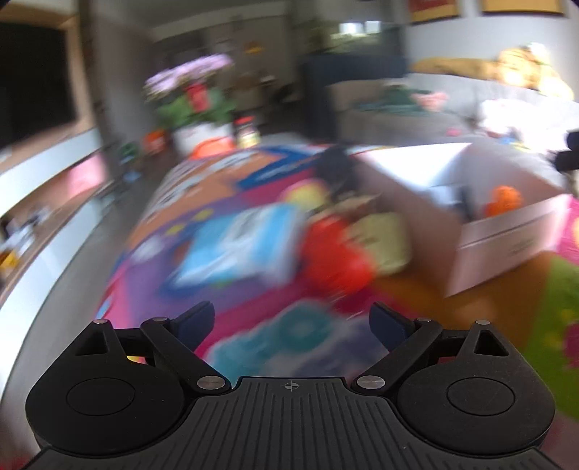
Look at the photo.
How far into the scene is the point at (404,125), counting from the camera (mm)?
1184 millimeters.
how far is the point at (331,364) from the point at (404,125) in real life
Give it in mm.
1332 millimeters.
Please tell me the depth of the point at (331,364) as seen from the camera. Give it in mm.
163 millimeters.
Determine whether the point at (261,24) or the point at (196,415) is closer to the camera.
The point at (196,415).
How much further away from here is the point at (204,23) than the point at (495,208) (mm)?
3417 millimeters.
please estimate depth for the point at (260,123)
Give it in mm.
3866 millimeters.
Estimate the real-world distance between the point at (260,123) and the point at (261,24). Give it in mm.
2211 millimeters.
